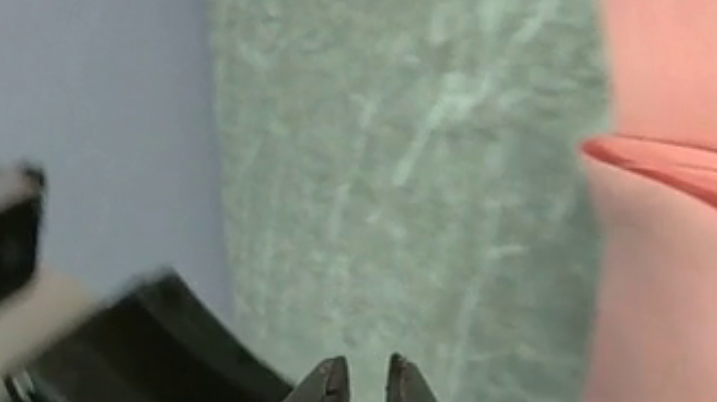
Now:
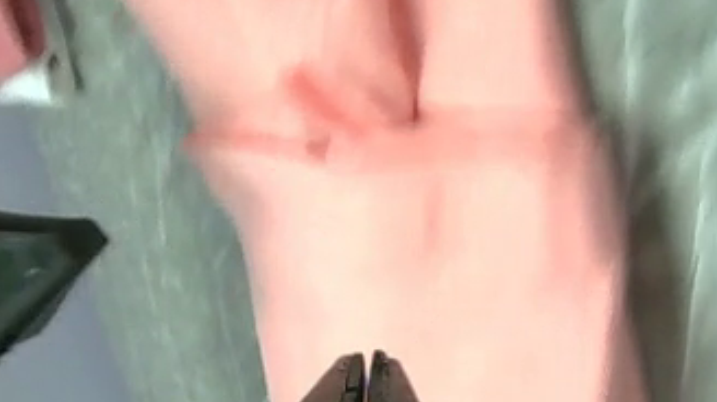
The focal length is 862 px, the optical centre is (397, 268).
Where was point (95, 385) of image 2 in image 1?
[193, 259]
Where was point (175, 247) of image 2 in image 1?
[421, 200]
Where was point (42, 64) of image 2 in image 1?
out of view
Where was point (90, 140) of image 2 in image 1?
[318, 24]
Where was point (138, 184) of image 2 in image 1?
[386, 106]
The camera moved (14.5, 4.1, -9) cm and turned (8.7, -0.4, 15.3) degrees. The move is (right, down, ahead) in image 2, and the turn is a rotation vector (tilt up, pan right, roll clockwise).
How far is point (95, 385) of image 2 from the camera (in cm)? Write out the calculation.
In image 1: (193, 259)
Lens distortion: small
Without the rotation = (193, 259) rotated by (-8.7, 0.4, -15.3) degrees = (219, 443)
Parallax in x = 219 - 95 = 124 px
Pixels from centre = 219 - 397 = -178 px
Depth = (focal length * move right - pixels from centre * move ahead) / parallax = (862 * 14.5 - (-178) * (-9)) / 124 = (12499 - 1602) / 124 = 10897 / 124 = 87.9 cm
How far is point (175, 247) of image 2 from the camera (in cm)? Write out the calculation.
In image 1: (421, 200)
Lens distortion: small
Without the rotation = (421, 200) rotated by (-8.7, 0.4, -15.3) degrees = (426, 325)
Parallax in x = 426 - 175 = 251 px
Pixels from centre = 426 - 397 = 29 px
Depth = (focal length * move right - pixels from centre * move ahead) / parallax = (862 * 14.5 - 29 * (-9)) / 251 = (12499 - (-261)) / 251 = 12760 / 251 = 50.8 cm
